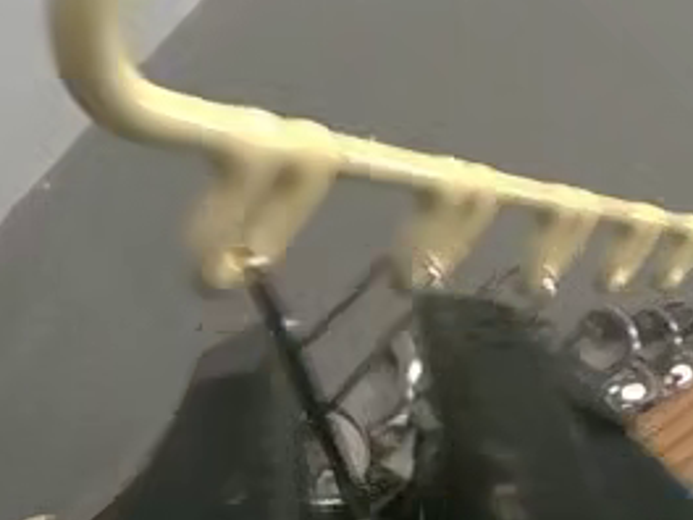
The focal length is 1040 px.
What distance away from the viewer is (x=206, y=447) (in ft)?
0.284

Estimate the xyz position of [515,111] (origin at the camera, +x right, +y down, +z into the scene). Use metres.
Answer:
(0.141, -0.125, 0.888)

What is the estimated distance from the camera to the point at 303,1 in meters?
0.986

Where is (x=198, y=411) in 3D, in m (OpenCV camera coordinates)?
(-0.013, 0.014, 0.093)

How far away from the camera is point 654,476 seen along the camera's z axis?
8.0cm

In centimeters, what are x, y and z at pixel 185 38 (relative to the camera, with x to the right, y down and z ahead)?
(-16.3, -22.3, 104.2)

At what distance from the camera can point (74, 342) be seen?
1.082 metres

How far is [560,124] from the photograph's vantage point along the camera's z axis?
0.867 meters

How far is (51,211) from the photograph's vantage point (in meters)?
1.110

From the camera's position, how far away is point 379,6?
95.1 centimetres

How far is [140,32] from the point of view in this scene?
1.070m

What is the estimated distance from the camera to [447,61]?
0.918 metres
